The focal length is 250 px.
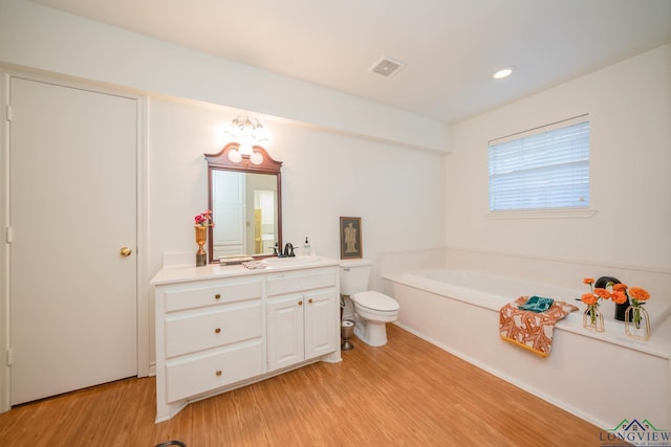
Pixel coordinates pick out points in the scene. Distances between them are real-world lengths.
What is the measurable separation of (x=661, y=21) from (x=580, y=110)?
0.75 metres

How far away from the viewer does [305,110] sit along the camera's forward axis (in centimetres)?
241

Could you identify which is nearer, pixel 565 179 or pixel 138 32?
pixel 138 32

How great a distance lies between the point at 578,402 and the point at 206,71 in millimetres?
3540

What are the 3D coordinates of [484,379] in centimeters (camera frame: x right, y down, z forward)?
(115, 121, 192)

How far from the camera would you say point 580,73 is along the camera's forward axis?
2285mm

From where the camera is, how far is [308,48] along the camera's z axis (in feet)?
6.41

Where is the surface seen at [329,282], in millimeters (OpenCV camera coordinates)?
(-49, 500, 2109)

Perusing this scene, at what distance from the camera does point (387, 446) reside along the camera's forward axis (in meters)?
1.33

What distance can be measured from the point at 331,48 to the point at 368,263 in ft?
6.58

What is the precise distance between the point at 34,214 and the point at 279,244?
65.5 inches

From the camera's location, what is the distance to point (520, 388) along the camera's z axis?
180 centimetres

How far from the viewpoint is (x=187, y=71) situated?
1.96 metres

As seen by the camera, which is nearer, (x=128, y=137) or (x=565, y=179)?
(x=128, y=137)

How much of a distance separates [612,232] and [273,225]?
121 inches

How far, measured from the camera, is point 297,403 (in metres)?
1.66

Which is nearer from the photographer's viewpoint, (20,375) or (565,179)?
(20,375)

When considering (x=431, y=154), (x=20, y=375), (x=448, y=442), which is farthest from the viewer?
(x=431, y=154)

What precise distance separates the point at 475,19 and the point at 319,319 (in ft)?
8.04

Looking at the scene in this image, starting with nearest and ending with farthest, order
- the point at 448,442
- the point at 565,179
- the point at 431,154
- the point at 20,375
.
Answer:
the point at 448,442, the point at 20,375, the point at 565,179, the point at 431,154

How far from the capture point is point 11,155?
5.24 feet

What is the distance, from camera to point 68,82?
1.71 meters

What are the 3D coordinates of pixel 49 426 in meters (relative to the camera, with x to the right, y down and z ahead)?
(-1.68, 1.20, 1.46)
